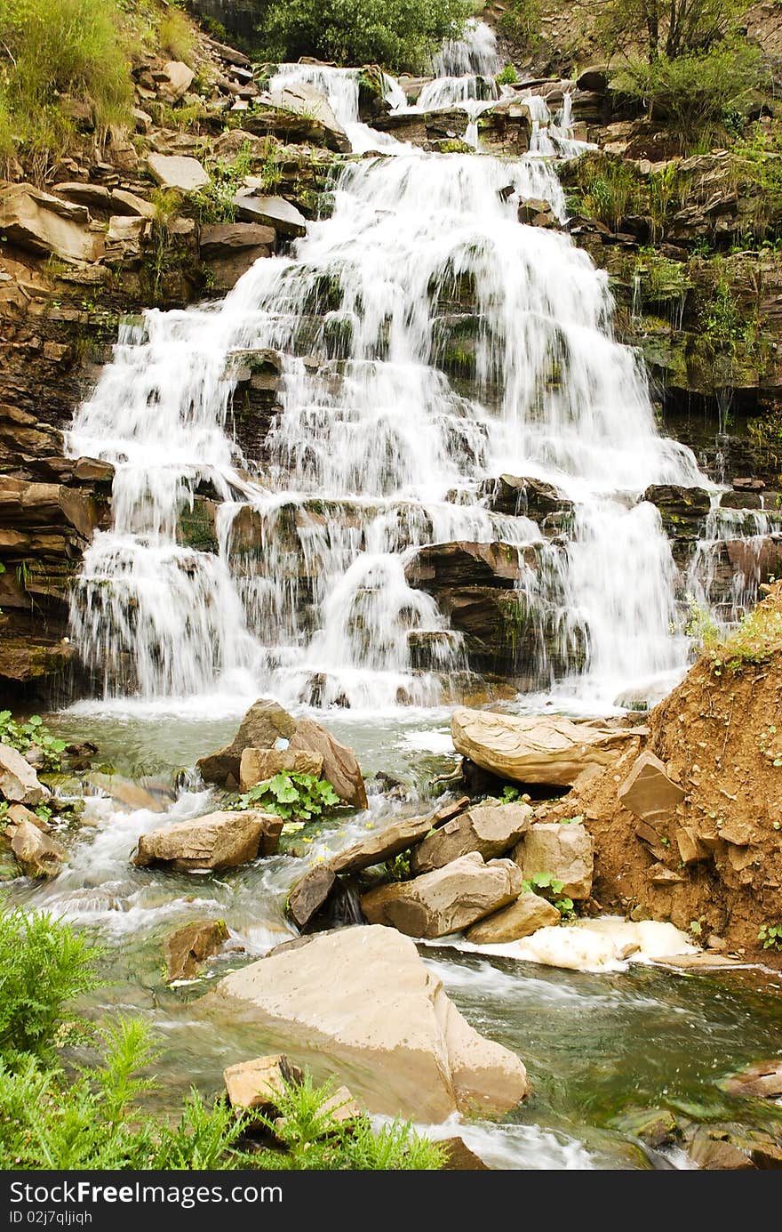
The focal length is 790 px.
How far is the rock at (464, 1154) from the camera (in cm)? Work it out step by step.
Opposite edges: (437, 1143), (489, 1167)
Physical span ≈ 17.8 cm
Span in the image = √((489 − 437)² + (1167 − 1143)²) = 57 px
Depth = focal length × physical span / span in the image = 790 × 17.8 / 57 = 246.7 cm
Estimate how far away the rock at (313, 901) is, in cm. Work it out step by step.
Opposite edges: (329, 868), (290, 920)
Physical span ≈ 37.1 cm
Span in the image = √((329 − 290)² + (920 − 868)²) = 65 px
Depth = focal length × physical span / span in the image = 790 × 37.1 / 65 = 450.9 cm
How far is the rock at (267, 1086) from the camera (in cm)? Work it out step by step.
Opposite edges: (225, 1092), (302, 1073)
Physical span ≈ 24.6 cm
Span in the image = √((302 − 225)² + (1092 − 1073)²) = 79 px
Depth = focal length × physical span / span in the image = 790 × 24.6 / 79 = 246.0 cm
